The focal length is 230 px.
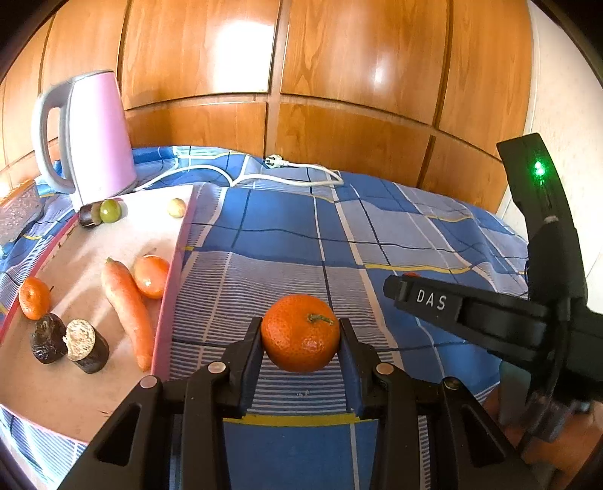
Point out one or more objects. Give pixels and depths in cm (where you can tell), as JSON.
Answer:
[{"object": "pink plastic kettle", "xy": [96, 136]}, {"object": "round orange mandarin", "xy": [300, 333], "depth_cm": 9.3}, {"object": "blue checked cloth cover", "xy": [286, 234], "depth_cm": 26.6}, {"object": "orange-brown wooden wall panels", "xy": [339, 75], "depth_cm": 35.9}]

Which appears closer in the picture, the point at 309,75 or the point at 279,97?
the point at 309,75

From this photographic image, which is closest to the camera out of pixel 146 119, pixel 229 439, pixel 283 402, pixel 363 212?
pixel 229 439

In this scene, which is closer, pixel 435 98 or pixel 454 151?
pixel 435 98

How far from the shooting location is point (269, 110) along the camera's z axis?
40.9 cm

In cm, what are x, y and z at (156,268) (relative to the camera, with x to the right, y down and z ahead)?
(-10.5, 0.5, 14.8)

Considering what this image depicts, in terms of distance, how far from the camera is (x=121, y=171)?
11.08 inches

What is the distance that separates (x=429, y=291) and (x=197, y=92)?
0.533m

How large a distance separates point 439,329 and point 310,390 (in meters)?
0.130

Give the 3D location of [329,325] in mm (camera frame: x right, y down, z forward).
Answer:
(13, 28, 99)

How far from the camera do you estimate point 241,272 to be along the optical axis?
0.206 metres

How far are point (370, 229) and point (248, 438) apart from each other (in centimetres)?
27.9

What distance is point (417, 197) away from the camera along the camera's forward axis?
44.3 centimetres

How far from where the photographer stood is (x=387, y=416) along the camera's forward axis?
0.053m

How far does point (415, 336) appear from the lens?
0.552ft

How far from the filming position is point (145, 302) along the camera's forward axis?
146mm

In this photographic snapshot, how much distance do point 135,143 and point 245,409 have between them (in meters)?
0.608

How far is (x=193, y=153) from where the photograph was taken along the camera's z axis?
1.393ft
